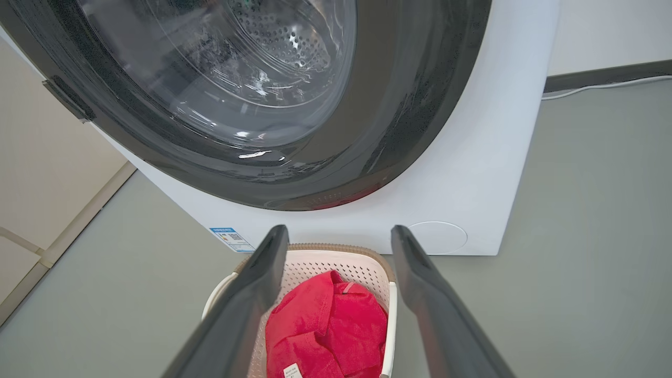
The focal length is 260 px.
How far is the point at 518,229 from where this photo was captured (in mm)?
441

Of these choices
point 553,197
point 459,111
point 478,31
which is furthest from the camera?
point 553,197

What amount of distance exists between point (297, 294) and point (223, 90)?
324mm

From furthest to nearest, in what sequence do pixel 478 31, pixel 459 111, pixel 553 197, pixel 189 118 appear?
pixel 553 197 > pixel 189 118 > pixel 459 111 > pixel 478 31

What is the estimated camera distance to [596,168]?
0.461 m

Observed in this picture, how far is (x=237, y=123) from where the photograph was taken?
0.326 meters

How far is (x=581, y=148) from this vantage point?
503 millimetres

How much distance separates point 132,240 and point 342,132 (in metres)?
0.848

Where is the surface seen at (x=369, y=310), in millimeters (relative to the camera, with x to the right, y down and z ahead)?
(51, 178, 381)

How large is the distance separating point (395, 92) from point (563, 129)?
1.870 feet

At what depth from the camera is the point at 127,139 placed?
0.340 metres

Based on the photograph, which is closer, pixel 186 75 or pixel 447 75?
pixel 447 75

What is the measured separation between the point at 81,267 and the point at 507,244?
1174mm

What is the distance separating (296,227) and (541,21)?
0.408 meters

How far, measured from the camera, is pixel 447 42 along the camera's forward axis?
16.7cm

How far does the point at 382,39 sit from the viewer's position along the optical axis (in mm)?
185

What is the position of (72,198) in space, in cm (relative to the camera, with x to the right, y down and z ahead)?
(-85.4, 2.4, 79.5)

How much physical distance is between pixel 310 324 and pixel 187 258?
1.413 feet

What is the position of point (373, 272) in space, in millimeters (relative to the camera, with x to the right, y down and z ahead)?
(57, 125, 388)

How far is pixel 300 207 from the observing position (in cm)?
35.9

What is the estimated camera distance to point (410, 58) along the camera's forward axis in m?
0.184

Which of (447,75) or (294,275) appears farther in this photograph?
(294,275)
